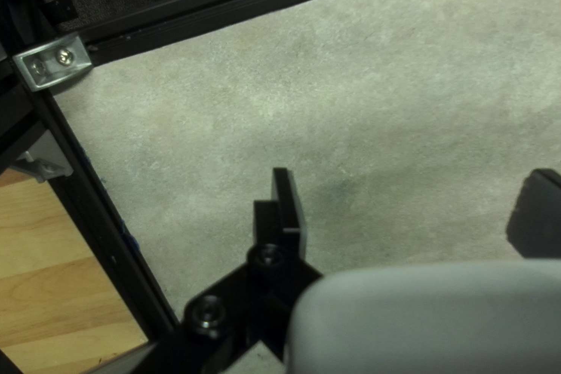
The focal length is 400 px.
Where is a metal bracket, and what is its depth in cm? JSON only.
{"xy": [55, 62], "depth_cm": 21.4}
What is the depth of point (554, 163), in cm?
26.1
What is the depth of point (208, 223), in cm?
27.9
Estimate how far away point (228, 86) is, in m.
0.23
